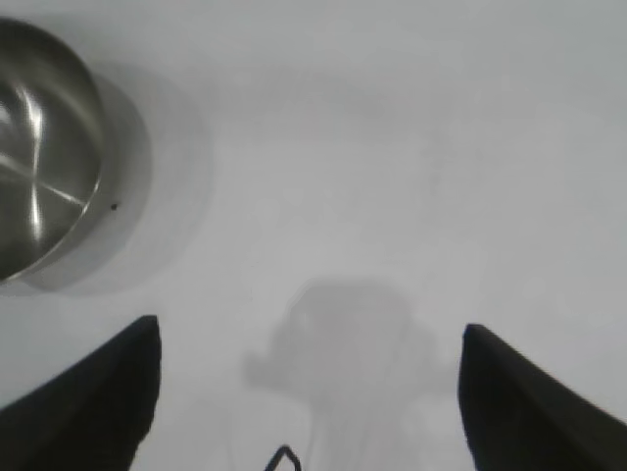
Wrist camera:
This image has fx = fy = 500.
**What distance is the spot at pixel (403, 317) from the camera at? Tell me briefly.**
About 416mm from the camera.

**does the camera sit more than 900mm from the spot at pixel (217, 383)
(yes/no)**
no

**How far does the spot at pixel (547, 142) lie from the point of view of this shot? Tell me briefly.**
Around 442mm.

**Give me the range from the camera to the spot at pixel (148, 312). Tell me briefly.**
Somewhere near 430mm.

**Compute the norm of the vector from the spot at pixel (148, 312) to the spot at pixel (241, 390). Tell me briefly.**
Straight line: 104mm.

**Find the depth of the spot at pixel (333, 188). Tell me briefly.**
It's roughly 445mm from the lens.

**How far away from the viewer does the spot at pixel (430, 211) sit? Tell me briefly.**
Depth: 435mm.

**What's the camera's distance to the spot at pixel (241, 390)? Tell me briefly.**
Approximately 411mm.

